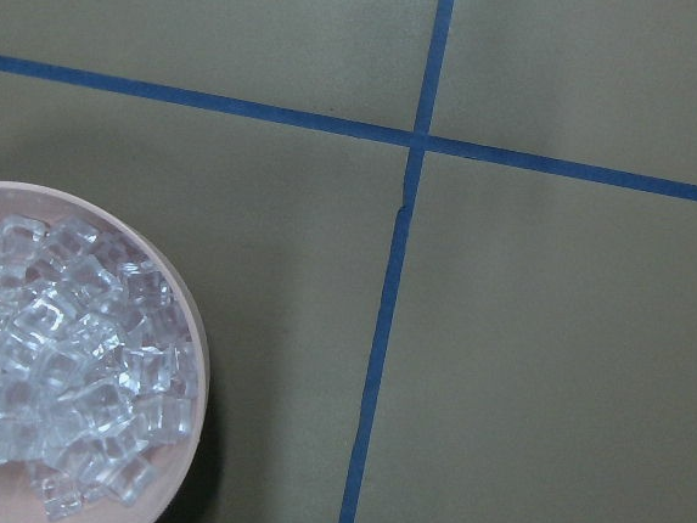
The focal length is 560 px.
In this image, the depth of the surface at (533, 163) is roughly fourteen inches.
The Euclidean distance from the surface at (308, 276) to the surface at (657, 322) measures nine inches.
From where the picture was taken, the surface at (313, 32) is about fourteen inches away.
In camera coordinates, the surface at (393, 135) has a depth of fourteen inches.
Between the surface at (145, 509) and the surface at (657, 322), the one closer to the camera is the surface at (145, 509).
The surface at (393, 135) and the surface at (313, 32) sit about three inches from each other.
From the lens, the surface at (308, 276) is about fifteen inches away.
